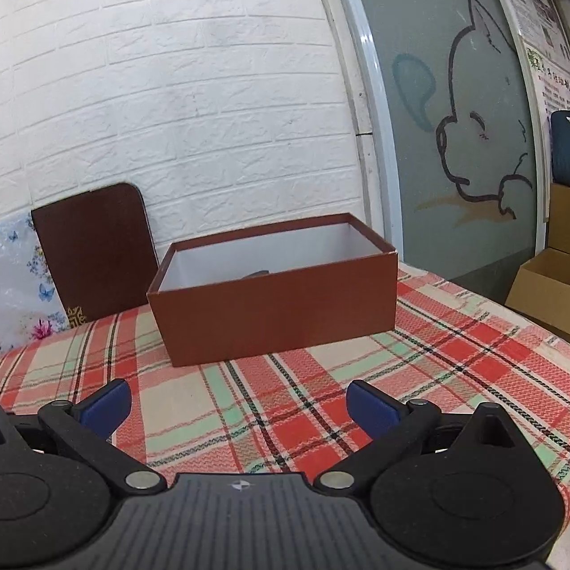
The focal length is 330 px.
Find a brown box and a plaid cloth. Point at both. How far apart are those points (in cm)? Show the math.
Brown box: at (216, 301), depth ~ 35.7 cm
Plaid cloth: at (459, 351), depth ~ 30.1 cm
Gap in the image plane ~ 26.9 cm
Depth gap = 35.7 - 30.1 = 5.6 cm
Total distance = sqrt(gap in the image plane**2 + depth gap**2) = sqrt(26.9**2 + 5.6**2) = 27.5 cm
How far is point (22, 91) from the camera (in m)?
0.435
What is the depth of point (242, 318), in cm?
37.0
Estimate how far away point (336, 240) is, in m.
0.514
